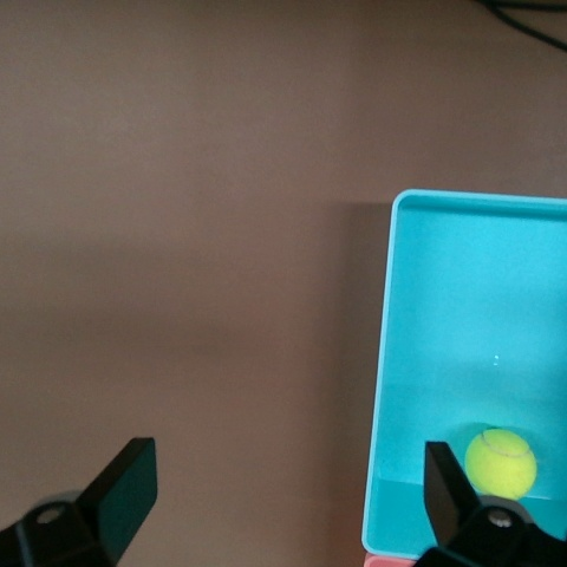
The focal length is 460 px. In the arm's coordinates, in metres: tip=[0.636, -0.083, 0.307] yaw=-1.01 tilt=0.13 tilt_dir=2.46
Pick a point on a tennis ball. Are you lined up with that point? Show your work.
Tennis ball: at (501, 463)
Going straight down, the gripper lands at: (347, 296)
Offset right in the image ~ 0.147 m
Offset up in the image ~ -0.149 m
Image right, in the arm's axes = (cos(yaw), sin(yaw)) = (cos(-1.01), sin(-1.01)) = (0.532, -0.847)
Image up, in the arm's axes = (-sin(yaw), cos(yaw)) = (0.847, 0.532)
Move = offset right * image right + offset up * image up = 0.147 * (0.532, -0.847) + (-0.149) * (0.847, 0.532) = (-0.048, -0.204) m
Goal = tip + move = (0.636, -0.083) + (-0.048, -0.204) = (0.588, -0.287) m
Distance to move = sqrt((-0.048)**2 + (-0.204)**2) = 0.210 m
Lined up (within 0.02 m)? 0.210 >= 0.02, so no
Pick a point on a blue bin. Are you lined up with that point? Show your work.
Blue bin: at (542, 315)
Going straight down, the gripper lands at: (347, 296)
Offset right in the image ~ 0.192 m
Offset up in the image ~ -0.018 m
Image right, in the arm's axes = (cos(yaw), sin(yaw)) = (cos(-1.01), sin(-1.01)) = (0.532, -0.847)
Image up, in the arm's axes = (-sin(yaw), cos(yaw)) = (0.847, 0.532)
Move = offset right * image right + offset up * image up = 0.192 * (0.532, -0.847) + (-0.018) * (0.847, 0.532) = (0.087, -0.172) m
Goal = tip + move = (0.636, -0.083) + (0.087, -0.172) = (0.723, -0.255) m
Distance to move = sqrt(0.087**2 + (-0.172)**2) = 0.193 m
Lined up (within 0.02 m)? 0.193 >= 0.02, so no
